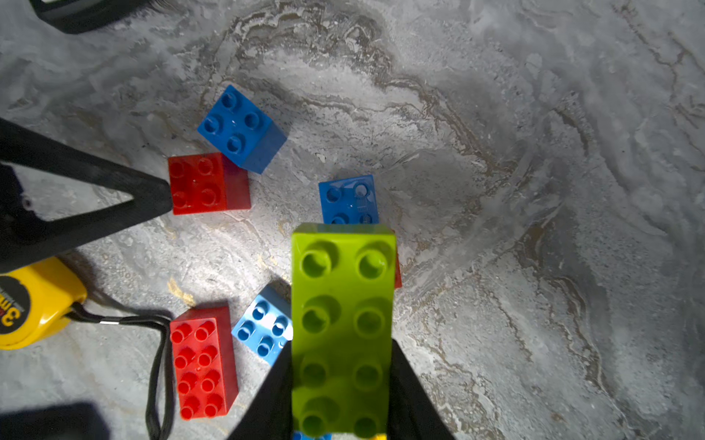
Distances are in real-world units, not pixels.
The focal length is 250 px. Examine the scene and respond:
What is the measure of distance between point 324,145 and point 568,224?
185 mm

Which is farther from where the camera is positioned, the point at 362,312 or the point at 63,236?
the point at 63,236

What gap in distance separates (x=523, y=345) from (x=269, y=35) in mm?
280

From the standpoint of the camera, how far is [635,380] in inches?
7.20

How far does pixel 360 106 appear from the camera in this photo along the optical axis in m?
0.177

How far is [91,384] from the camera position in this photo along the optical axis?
0.186 metres

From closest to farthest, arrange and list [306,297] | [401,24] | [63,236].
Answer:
[306,297] < [63,236] < [401,24]

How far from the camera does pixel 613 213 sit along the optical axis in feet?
0.585

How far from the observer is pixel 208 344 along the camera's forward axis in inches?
6.55

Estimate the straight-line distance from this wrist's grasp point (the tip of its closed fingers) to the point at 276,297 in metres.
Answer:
0.093

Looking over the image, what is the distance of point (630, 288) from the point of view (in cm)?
18.0

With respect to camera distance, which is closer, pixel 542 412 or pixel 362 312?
pixel 362 312

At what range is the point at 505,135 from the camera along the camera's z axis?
0.177 m

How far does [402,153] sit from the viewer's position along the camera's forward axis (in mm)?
178

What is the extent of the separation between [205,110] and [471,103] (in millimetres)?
191

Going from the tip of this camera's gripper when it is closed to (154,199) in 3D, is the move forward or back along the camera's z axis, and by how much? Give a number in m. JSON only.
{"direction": "forward", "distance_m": 0.022}

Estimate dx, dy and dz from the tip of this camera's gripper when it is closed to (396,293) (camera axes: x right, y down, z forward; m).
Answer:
(0.040, 0.003, 0.087)

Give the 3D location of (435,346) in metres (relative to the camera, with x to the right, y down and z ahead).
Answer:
(0.070, 0.091, 0.183)

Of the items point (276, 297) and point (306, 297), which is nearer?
point (306, 297)

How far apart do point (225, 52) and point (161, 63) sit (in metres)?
0.047

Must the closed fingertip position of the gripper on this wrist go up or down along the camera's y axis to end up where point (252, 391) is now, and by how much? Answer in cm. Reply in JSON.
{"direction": "down", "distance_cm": 7.3}

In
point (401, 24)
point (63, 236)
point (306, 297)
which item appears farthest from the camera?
point (401, 24)

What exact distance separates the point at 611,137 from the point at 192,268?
316 millimetres

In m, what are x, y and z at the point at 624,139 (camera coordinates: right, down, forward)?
(0.203, -0.051, 0.176)

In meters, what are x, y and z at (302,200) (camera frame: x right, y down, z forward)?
(-0.029, -0.010, 0.180)

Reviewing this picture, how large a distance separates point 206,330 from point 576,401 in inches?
10.67

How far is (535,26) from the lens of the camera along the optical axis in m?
0.174
